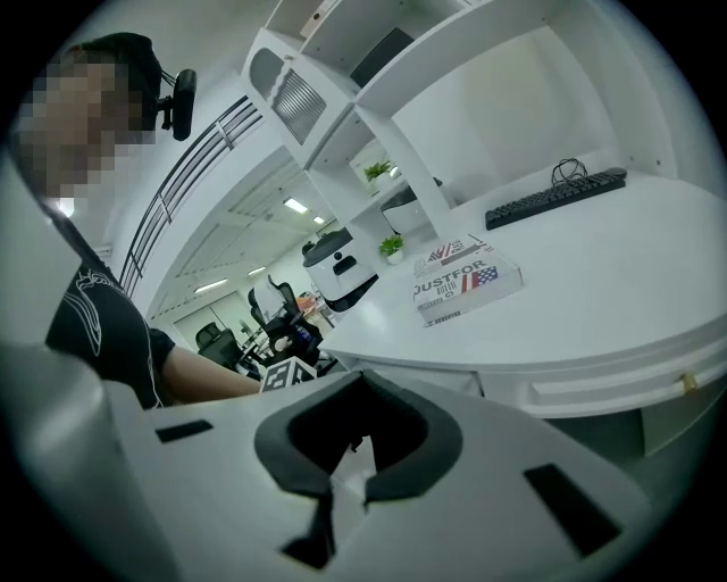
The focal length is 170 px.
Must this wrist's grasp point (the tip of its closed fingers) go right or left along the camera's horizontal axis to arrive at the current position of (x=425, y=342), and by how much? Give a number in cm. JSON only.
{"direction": "right", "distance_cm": 9.8}

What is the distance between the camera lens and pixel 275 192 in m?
2.594

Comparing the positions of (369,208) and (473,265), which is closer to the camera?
(473,265)

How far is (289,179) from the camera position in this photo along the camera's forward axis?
2502 millimetres

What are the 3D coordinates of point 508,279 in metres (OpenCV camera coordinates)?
(0.198, -0.013, 0.195)

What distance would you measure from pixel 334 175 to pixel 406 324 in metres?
0.602

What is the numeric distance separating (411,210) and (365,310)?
38.45 inches

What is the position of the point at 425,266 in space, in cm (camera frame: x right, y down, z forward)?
(14.5, -5.1, 38.8)

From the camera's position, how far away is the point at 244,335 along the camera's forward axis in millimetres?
4005

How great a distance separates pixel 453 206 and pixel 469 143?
45.7 cm

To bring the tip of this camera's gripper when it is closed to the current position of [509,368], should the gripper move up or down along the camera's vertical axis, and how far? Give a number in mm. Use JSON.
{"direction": "down", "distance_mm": 31}

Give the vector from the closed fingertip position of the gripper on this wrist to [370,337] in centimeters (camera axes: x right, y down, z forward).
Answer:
(2.2, 4.7, 23.7)

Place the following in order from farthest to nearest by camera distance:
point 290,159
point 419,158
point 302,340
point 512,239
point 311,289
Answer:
point 311,289 > point 290,159 > point 302,340 > point 419,158 > point 512,239

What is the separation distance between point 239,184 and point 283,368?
2.395 metres

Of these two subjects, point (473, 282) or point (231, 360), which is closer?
point (473, 282)

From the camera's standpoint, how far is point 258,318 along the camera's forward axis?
1510 millimetres

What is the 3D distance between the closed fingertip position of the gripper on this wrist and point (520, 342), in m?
0.179

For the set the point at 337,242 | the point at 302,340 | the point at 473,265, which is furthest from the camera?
the point at 302,340

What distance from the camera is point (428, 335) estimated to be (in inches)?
9.74

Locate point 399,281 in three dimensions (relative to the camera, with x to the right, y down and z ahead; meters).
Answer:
(0.106, -0.021, 0.506)

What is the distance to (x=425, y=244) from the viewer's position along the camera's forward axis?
2.058ft

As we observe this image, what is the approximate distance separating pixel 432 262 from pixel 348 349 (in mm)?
276

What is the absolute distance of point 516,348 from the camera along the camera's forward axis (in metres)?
0.140

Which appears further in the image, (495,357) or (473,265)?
(473,265)

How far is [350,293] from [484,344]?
1.021 metres

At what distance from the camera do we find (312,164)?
0.518 meters

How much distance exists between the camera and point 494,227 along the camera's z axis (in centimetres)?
39.9
